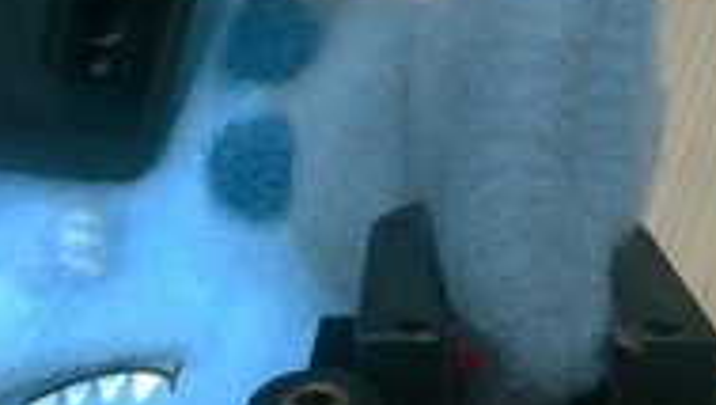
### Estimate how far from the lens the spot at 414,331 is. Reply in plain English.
Roughly 7.3 cm from the viewpoint.

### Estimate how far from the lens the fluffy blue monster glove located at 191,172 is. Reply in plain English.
Roughly 11.8 cm from the viewpoint.

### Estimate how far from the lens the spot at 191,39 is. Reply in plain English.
Roughly 11.7 cm from the viewpoint.

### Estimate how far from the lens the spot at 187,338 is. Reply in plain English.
Roughly 11.2 cm from the viewpoint.

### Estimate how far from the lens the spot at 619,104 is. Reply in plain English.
Roughly 8.2 cm from the viewpoint.

